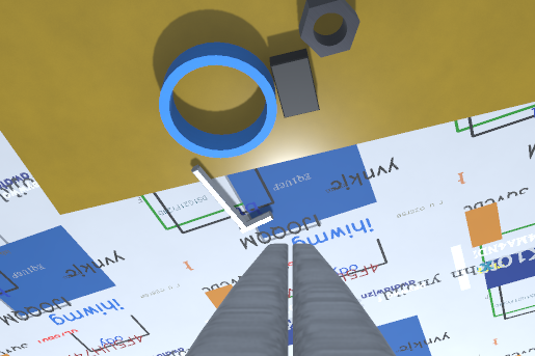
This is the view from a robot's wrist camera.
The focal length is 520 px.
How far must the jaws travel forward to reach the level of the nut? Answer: 30.2 cm
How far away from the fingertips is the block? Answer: 31.4 cm
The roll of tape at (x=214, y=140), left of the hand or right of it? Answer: left
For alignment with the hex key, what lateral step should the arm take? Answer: 5.9 cm to the left
